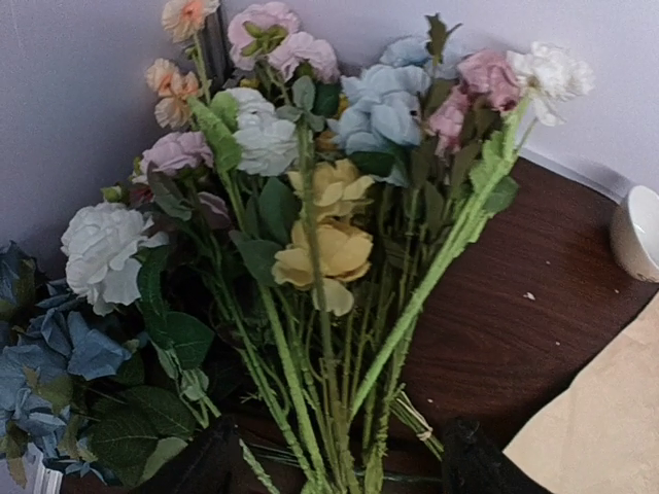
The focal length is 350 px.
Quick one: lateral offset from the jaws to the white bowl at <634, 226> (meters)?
right: 0.307 meters
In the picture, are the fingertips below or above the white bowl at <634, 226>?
below
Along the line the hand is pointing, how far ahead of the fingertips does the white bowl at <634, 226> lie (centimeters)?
19.8 centimeters
